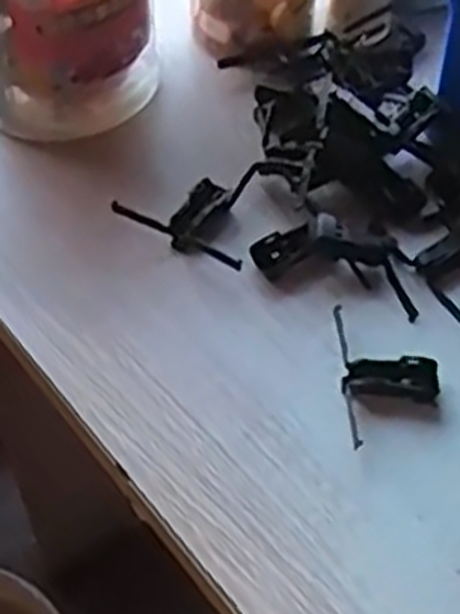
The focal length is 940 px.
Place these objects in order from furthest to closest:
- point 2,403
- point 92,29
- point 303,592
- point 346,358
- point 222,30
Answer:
point 2,403, point 222,30, point 92,29, point 346,358, point 303,592

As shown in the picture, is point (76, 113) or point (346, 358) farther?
point (76, 113)

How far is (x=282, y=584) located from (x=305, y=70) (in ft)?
1.07

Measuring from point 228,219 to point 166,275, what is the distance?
1.99 inches

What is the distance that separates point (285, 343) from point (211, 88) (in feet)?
0.68

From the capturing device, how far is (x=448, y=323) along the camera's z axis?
0.51 m

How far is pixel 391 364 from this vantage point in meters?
0.47

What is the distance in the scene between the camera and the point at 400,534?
0.43m

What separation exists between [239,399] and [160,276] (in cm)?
9.4

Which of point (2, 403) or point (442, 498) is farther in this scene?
point (2, 403)

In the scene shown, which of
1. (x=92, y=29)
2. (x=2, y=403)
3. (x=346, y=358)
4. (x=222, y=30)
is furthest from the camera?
(x=2, y=403)

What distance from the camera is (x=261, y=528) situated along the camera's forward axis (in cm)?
43.2

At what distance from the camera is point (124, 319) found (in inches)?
20.00

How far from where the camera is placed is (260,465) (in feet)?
1.49

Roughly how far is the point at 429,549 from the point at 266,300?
166 mm

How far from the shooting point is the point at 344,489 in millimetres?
445

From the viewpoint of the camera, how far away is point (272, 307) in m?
0.52

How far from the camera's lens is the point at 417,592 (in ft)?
1.36

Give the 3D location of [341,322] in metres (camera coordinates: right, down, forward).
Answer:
(0.059, 0.008, 0.496)

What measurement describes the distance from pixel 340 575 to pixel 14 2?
0.34 meters

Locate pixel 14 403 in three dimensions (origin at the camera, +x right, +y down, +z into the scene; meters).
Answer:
(-0.287, 0.130, 1.262)

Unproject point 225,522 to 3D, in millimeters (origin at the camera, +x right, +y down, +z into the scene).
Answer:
(-2, 100, 432)
